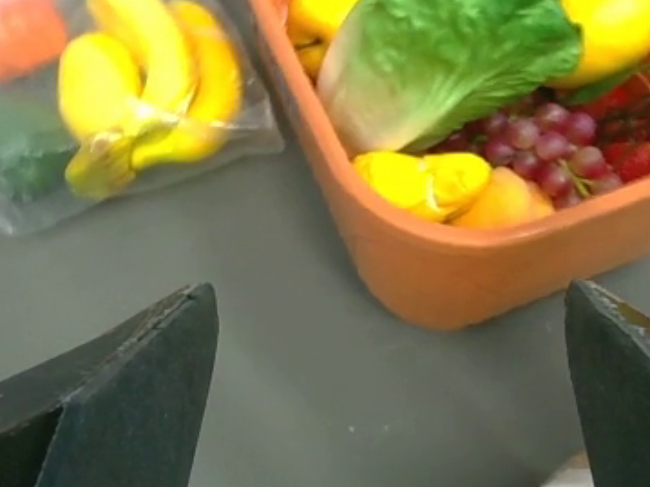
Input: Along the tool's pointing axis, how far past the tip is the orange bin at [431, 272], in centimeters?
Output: approximately 13.3 cm
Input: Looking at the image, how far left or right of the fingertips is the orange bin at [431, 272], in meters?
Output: right 0.023 m
